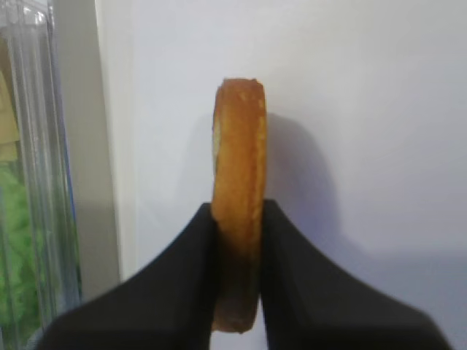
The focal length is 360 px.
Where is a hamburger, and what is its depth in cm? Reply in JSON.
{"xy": [239, 182], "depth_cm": 10.2}
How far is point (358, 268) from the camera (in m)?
0.18
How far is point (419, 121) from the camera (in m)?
0.16
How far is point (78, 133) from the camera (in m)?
0.20
